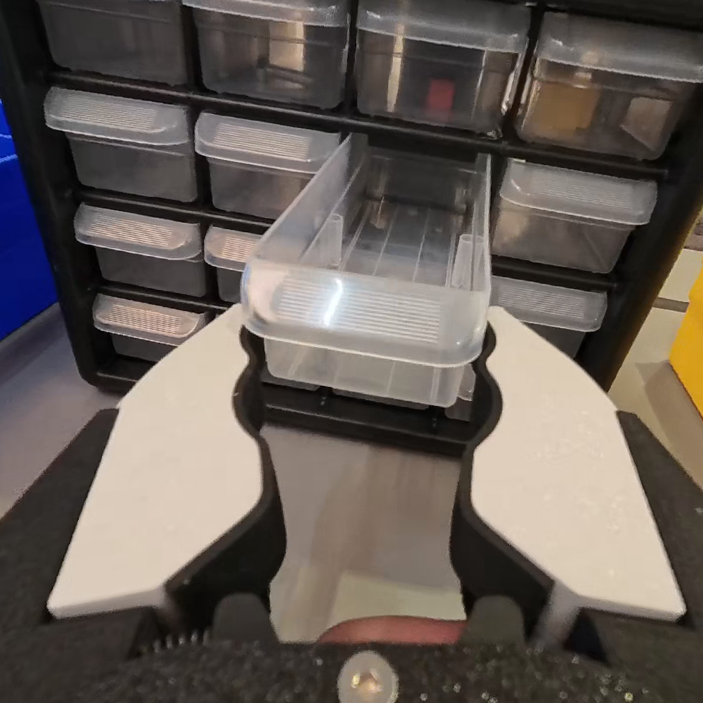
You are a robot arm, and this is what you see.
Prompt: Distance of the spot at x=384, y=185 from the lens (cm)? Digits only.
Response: 19.0

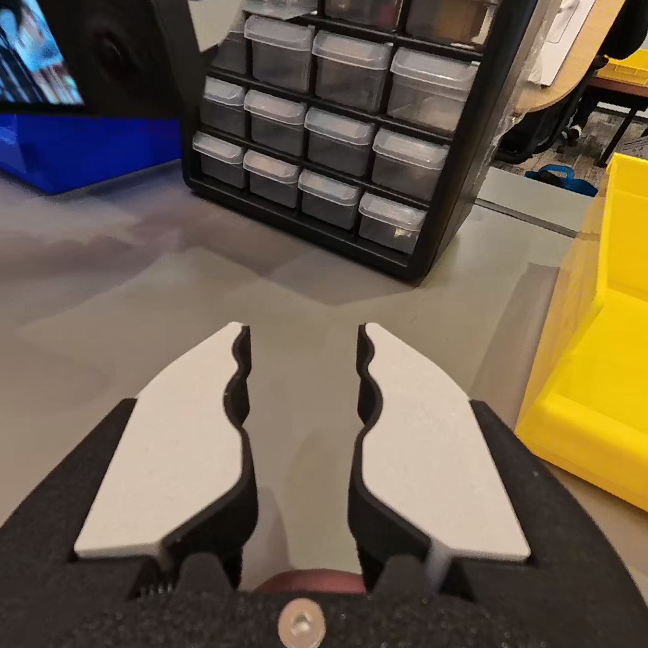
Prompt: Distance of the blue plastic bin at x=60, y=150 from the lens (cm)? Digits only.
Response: 35.6

